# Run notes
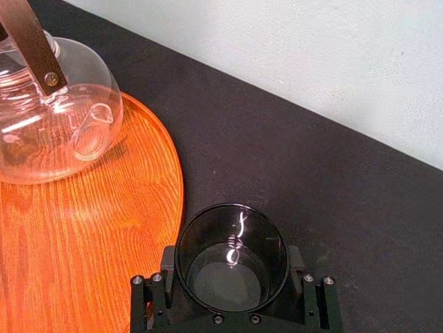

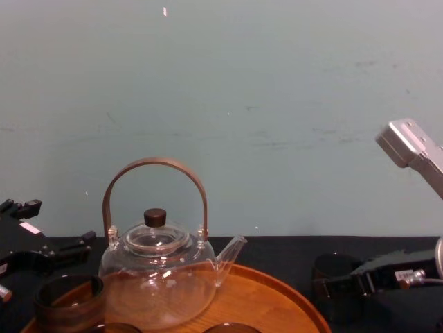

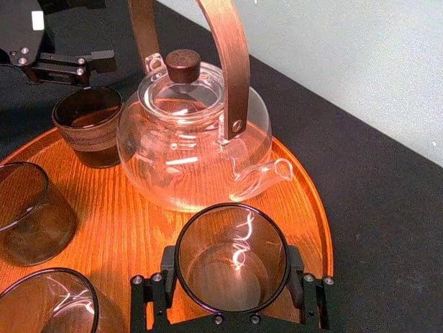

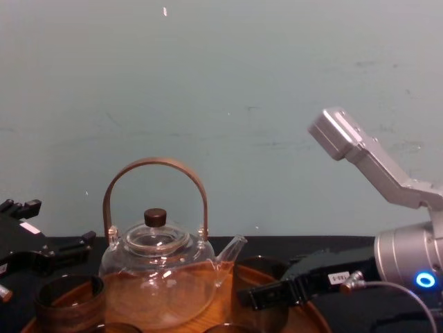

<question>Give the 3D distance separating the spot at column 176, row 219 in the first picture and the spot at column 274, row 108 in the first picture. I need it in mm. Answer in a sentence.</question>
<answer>I'd say 179 millimeters.</answer>
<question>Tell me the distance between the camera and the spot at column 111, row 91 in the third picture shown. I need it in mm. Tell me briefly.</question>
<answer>Looks like 303 millimeters.</answer>
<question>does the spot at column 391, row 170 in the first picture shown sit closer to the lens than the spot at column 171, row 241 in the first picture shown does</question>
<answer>No.</answer>
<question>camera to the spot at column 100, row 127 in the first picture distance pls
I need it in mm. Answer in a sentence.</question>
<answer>It's about 209 millimeters away.</answer>
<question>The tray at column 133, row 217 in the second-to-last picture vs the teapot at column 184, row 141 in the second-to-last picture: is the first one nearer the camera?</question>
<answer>No.</answer>
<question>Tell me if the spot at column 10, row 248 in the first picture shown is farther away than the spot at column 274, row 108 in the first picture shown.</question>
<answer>No.</answer>
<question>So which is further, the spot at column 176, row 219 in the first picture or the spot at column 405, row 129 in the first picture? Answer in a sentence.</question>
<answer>It would be the spot at column 405, row 129 in the first picture.</answer>
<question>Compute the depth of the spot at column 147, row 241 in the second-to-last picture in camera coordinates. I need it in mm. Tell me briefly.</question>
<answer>248 millimeters, roughly.</answer>
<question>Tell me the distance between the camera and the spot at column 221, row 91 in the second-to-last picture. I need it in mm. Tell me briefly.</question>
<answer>Approximately 226 millimeters.</answer>
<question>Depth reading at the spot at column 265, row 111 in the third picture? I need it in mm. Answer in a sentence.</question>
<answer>I'd estimate 260 millimeters.</answer>
